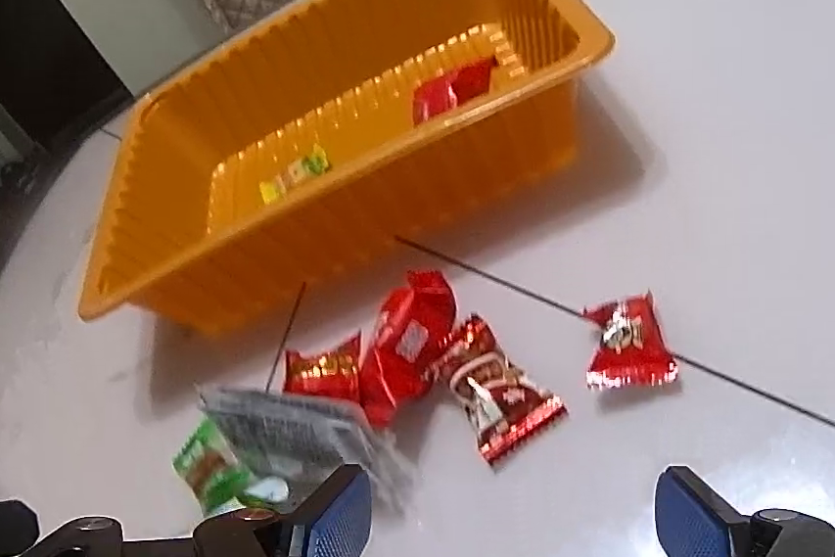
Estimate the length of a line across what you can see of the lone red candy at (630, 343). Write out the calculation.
Real size ≈ 3.3 cm
Opposite edges: (627, 297), (633, 387)
Apparent size = sqrt((633 - 627)^2 + (387 - 297)^2) = 90 px
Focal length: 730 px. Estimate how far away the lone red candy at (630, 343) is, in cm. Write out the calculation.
Distance = focal length * real size / apparent size = 730 * 3.3 / 90 = 26.8 cm
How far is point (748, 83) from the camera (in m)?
0.342
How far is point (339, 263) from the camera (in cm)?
35.8
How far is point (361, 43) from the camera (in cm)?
44.5
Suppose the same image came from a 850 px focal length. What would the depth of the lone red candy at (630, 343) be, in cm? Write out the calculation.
Distance = focal length * real size / apparent size = 850 * 3.3 / 90 = 31.2 cm
